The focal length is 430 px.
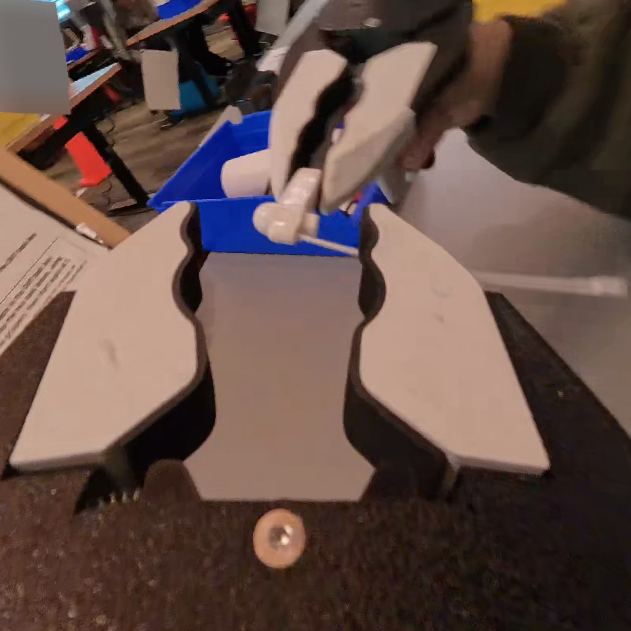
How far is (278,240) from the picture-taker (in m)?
0.16

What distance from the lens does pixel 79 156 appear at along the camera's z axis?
3.09 metres

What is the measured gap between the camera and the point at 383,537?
0.181 feet

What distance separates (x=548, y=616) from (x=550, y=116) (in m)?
0.29

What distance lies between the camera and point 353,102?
215 millimetres

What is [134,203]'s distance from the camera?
100.51 inches

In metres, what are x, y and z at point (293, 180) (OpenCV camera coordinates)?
(-0.010, -0.058, 0.172)

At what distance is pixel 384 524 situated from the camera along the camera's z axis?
5.6 centimetres

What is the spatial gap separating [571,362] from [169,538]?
340 millimetres

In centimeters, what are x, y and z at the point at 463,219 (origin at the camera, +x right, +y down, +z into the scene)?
(15.4, -10.7, 45.5)

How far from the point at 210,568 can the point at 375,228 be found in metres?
0.08

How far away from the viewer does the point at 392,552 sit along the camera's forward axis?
0.177 feet

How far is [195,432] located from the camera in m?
0.08

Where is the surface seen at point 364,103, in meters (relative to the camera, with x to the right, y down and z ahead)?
(0.021, -0.095, 0.178)

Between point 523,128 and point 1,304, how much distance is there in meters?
0.42

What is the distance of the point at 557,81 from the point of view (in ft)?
0.83
